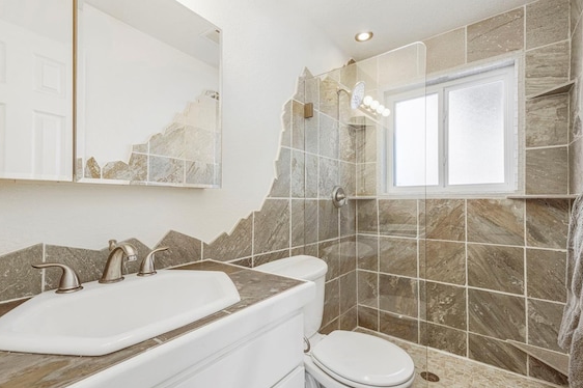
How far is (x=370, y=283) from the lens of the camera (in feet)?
5.60

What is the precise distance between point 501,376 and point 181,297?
205 cm

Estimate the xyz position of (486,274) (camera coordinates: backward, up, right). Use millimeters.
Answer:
(-1820, -542, 1302)

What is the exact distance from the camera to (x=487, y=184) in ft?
6.39

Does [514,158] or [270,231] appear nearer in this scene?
[270,231]

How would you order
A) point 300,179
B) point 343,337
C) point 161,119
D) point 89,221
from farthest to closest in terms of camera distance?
point 300,179, point 343,337, point 161,119, point 89,221

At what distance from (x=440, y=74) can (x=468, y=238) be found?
3.99ft

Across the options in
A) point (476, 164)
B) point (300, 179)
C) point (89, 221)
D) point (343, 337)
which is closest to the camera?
point (89, 221)

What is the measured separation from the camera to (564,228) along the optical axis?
1608 millimetres

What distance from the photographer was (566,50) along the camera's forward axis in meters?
1.67

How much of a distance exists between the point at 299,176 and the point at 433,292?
1302 mm

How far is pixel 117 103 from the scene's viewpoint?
34.9 inches

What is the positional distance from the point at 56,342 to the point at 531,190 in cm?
233

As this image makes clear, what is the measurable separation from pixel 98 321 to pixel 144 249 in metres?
0.28

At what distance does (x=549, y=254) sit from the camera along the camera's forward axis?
5.41 feet

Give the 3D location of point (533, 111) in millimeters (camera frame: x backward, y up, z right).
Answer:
(-1751, 515, 1521)

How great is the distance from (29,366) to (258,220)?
1033 mm

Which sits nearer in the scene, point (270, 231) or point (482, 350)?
point (270, 231)

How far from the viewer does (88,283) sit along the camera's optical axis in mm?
794

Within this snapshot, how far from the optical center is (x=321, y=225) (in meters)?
1.75

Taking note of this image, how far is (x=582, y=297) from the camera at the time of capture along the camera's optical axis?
72cm

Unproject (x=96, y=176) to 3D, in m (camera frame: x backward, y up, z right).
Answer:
(-0.82, 0.05, -0.59)

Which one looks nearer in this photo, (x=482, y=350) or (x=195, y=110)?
(x=195, y=110)
